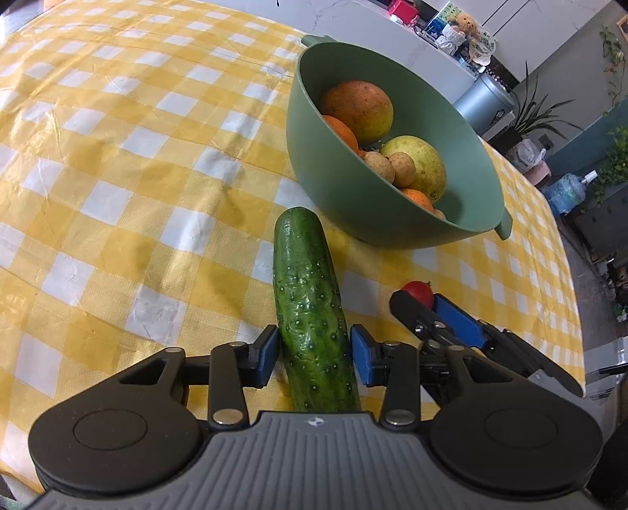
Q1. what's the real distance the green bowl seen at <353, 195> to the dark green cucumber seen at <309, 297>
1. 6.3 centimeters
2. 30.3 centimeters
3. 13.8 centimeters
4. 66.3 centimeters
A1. 1.

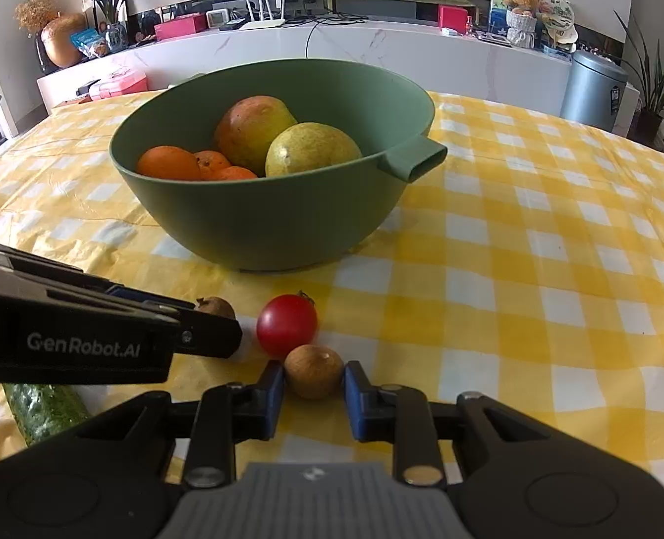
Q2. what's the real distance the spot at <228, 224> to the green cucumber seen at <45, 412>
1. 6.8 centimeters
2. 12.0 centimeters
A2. 2.

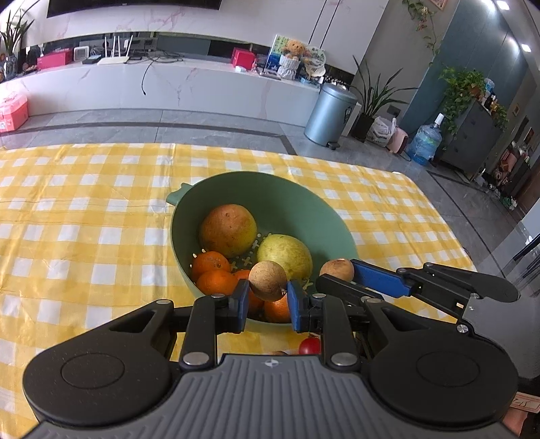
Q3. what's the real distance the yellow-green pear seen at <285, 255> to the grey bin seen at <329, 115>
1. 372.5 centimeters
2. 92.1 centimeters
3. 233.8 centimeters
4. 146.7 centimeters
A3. 4.

